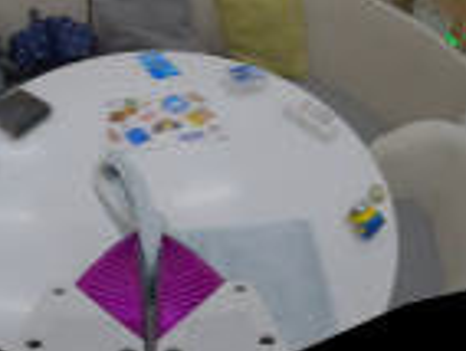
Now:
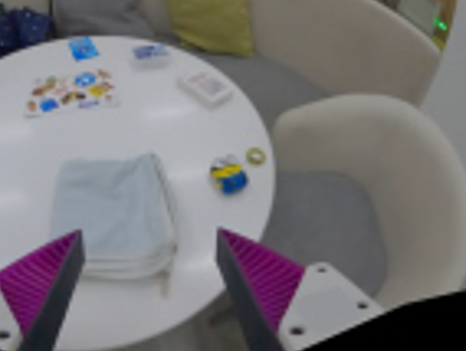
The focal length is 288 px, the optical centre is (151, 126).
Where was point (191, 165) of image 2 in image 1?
[328, 210]
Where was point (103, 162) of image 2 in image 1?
[236, 214]
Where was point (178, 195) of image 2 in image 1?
[325, 247]
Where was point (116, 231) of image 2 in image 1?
[277, 303]
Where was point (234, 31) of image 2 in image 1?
[291, 52]
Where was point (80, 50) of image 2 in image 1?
[155, 67]
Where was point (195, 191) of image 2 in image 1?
[338, 240]
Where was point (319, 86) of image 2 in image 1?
[373, 111]
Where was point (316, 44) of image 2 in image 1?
[371, 67]
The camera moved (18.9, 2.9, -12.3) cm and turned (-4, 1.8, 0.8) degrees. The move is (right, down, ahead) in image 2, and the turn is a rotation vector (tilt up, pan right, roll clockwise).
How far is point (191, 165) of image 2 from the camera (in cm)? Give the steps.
Same point in image 1: (328, 210)
Lens distortion: too large to triangulate
Depth by eye: about 50.6 cm
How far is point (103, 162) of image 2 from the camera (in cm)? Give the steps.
Same point in image 1: (236, 214)
Lens distortion: too large to triangulate
Depth by eye: about 49.9 cm
